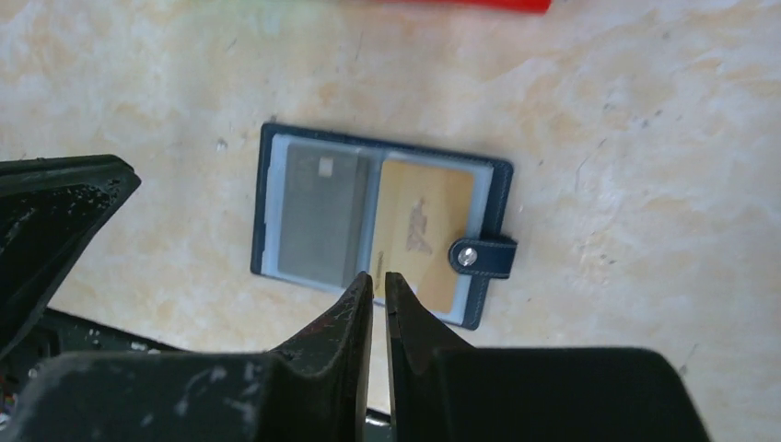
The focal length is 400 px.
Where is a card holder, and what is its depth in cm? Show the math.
Position in the image: (372, 206)
Edge pixels: (256, 207), (515, 248)
Size in the image = √((515 − 256)² + (248 − 207)²) = 262 px
True size ≈ 16.5 cm
Depth = focal length × true size ÷ size in the image = 400 × 16.5 ÷ 262 = 25.2 cm
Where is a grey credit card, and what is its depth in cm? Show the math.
Position in the image: (326, 174)
Edge pixels: (313, 279), (329, 150)
Size in the image = √((329 − 313)² + (279 − 150)²) = 130 px
True size ≈ 8.4 cm
Depth = focal length × true size ÷ size in the image = 400 × 8.4 ÷ 130 = 25.8 cm
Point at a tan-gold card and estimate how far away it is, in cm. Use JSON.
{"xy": [424, 200], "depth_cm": 23.1}
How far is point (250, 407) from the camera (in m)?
0.031
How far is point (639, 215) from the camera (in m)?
0.214
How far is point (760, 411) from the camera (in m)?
0.219
